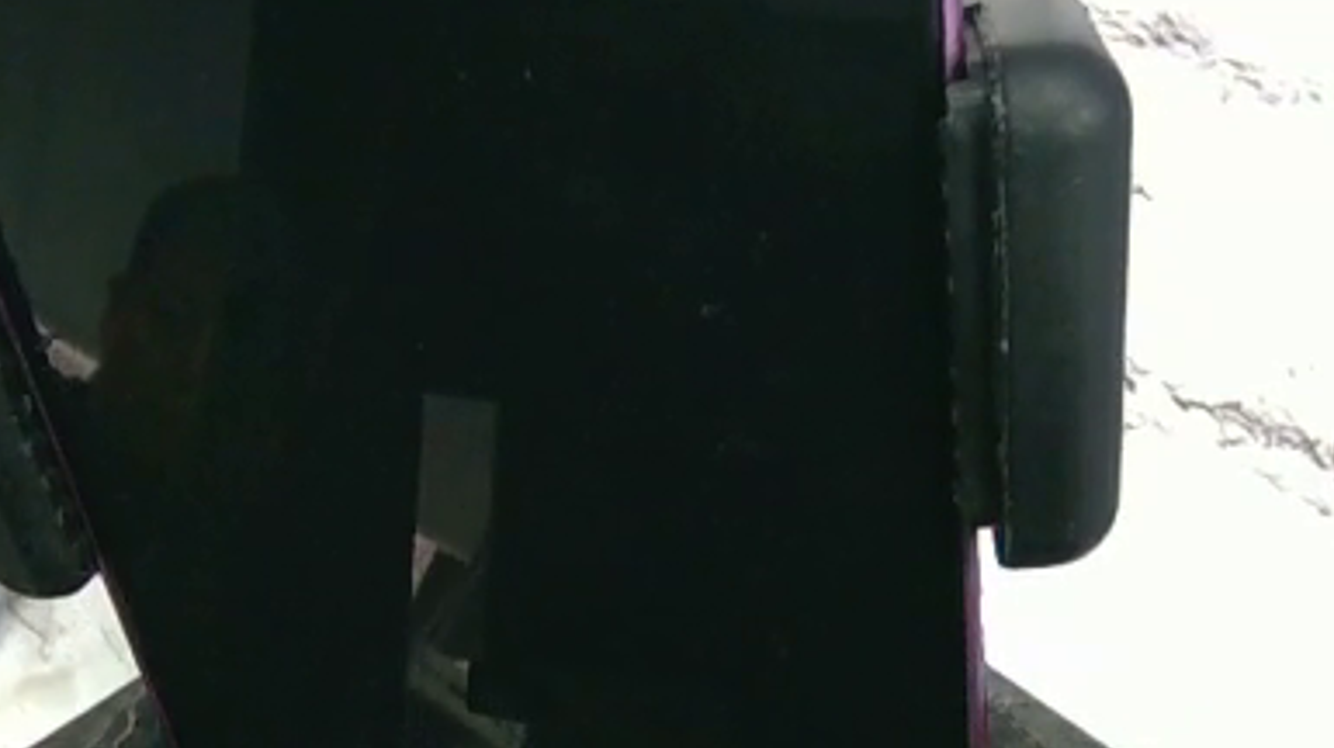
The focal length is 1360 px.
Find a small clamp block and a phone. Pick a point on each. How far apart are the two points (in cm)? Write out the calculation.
Small clamp block: at (1041, 98), depth ≈ 8.4 cm
Phone: at (427, 70), depth ≈ 8.9 cm
Offset in the image plane ≈ 3.9 cm
Depth offset = 8.9 − 8.4 = 0.5 cm
Distance = √(offset in the image plane² + depth offset²) = √(3.9² + 0.5²) = 3.9 cm
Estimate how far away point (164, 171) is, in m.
0.093
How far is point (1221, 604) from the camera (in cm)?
34.5
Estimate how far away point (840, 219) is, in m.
0.091
